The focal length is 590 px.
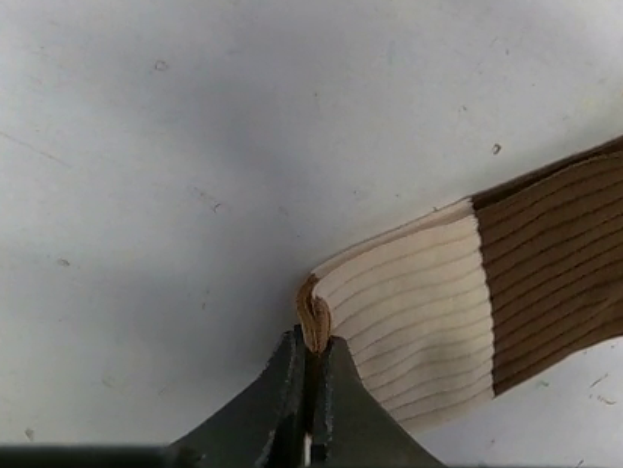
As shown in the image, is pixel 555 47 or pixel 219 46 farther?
pixel 555 47

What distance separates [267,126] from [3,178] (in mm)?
55

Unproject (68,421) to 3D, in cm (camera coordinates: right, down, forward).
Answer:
(-6.3, 4.9, 15.3)

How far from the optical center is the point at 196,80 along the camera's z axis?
12.6cm

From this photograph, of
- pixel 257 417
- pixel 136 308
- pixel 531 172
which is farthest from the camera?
pixel 531 172

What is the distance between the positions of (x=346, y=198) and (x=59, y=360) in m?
0.080

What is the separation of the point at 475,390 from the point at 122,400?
0.110 m

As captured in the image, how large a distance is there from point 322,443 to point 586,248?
0.426 feet

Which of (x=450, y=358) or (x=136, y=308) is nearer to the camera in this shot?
(x=136, y=308)

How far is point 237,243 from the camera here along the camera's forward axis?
14.6 centimetres

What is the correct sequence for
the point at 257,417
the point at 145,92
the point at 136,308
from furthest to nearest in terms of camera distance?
the point at 136,308 > the point at 145,92 > the point at 257,417

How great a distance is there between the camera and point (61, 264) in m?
0.134

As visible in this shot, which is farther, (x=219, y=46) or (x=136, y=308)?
(x=136, y=308)

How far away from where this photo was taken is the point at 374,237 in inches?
6.22

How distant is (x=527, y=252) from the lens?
0.566ft

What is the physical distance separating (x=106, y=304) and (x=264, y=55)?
0.068 m

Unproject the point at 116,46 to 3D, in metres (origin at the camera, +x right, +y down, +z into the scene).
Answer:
(-0.037, -0.036, 0.118)

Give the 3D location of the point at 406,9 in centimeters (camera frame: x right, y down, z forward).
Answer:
(2.1, -4.9, 13.3)

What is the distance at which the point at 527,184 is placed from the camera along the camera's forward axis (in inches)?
6.57

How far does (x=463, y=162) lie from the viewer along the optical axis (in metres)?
0.156

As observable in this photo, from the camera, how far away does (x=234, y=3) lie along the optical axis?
12.1 centimetres

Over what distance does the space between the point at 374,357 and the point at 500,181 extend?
2.41 inches

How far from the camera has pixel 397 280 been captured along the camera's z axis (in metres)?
0.164
